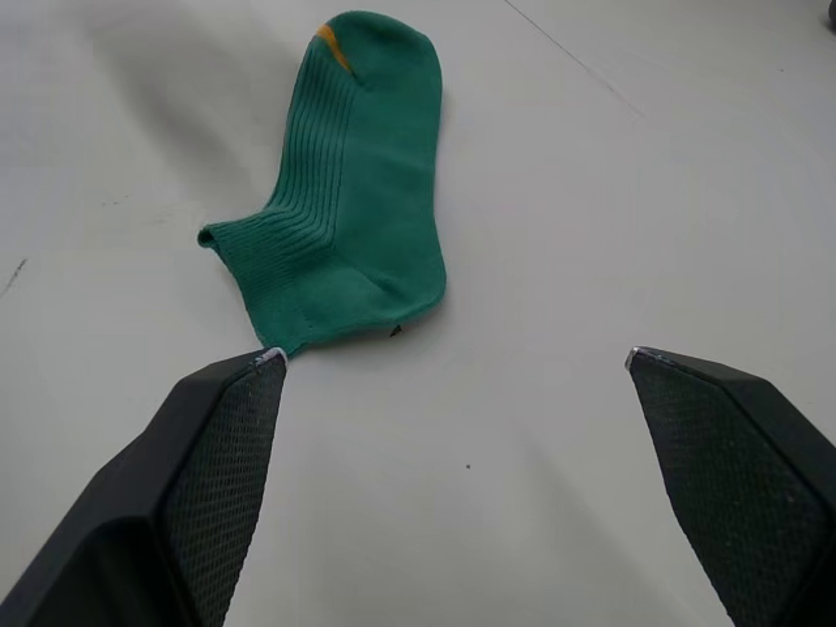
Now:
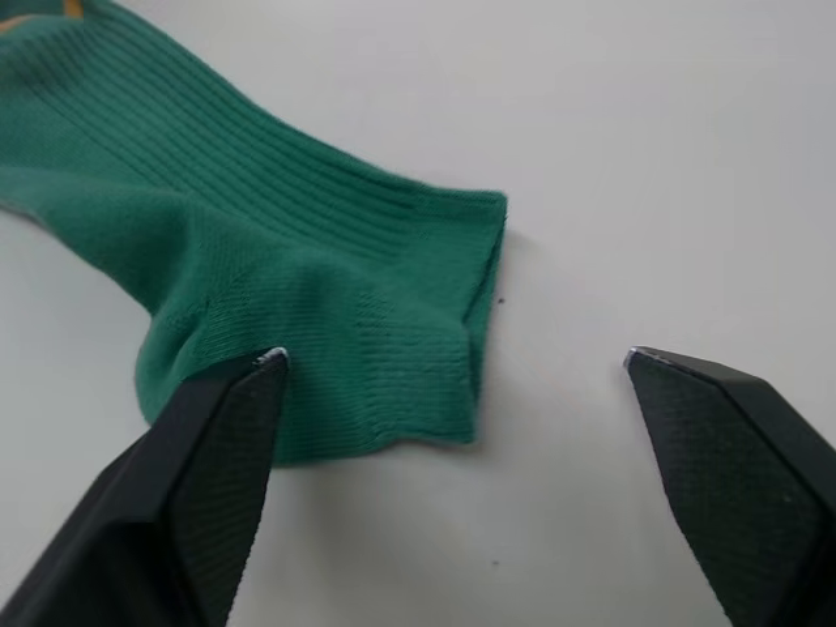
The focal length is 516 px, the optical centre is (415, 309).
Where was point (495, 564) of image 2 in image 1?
out of view
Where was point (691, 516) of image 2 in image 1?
on the gripper
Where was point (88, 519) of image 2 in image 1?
on the gripper
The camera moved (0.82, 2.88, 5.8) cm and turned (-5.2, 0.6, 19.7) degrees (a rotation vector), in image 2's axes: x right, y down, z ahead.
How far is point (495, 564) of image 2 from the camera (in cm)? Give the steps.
Match in image 1: out of view, so can't triangulate
Depth ≈ 9.8 cm
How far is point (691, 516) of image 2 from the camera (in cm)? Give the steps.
Match in image 1: it moves with the camera, so can't triangulate
Depth ≈ 8.0 cm
